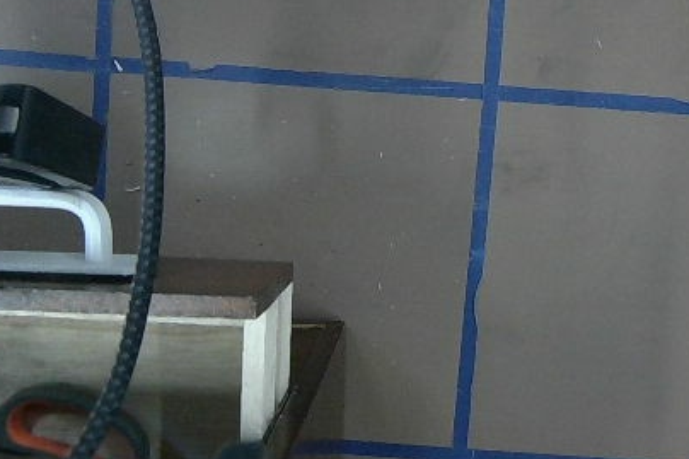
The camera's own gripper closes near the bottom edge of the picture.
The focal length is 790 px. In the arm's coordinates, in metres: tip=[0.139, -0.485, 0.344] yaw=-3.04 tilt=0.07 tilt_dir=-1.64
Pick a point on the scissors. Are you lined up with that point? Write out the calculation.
Scissors: at (40, 420)
Going straight down, the gripper lands at: (461, 238)
Gap right in the image ~ -0.211 m
Gap up in the image ~ -0.069 m
Image right, in the arm's axes = (cos(yaw), sin(yaw)) = (cos(-3.04), sin(-3.04)) = (-0.995, -0.101)
Image up, in the arm's axes = (-sin(yaw), cos(yaw)) = (0.101, -0.995)
Move = gap right * image right + gap up * image up = -0.211 * (-0.995, -0.101) + (-0.069) * (0.101, -0.995) = (0.203, 0.090) m
New position = tip + move = (0.139, -0.485) + (0.203, 0.090) = (0.342, -0.395) m
Distance to move = sqrt(0.203**2 + 0.090**2) = 0.222 m
Lined up (within 0.02 m)? 0.222 >= 0.02, so no
